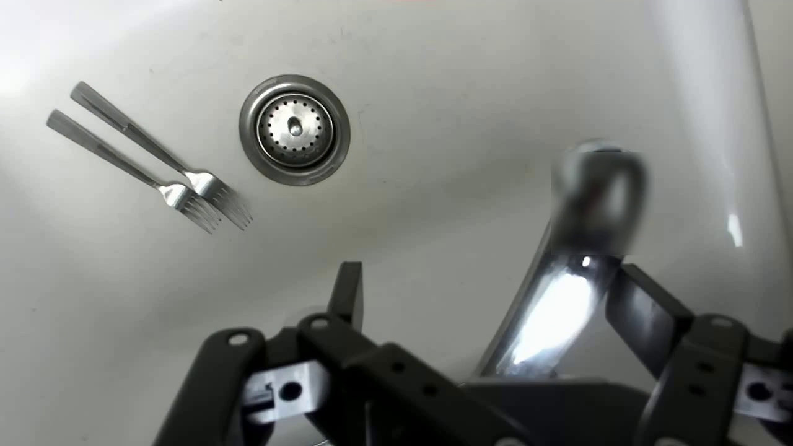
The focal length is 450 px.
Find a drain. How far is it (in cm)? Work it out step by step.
Position in the image: (293, 115)
Edges: (240, 130), (349, 130)
Apparent span = 349 - 240 = 109 px
True span ~ 11.3 cm
Depth = focal length * true span / apparent span = 450 * 11.3 / 109 = 46.7 cm
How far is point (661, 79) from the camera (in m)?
0.343
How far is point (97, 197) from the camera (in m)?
0.467
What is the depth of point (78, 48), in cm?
43.3
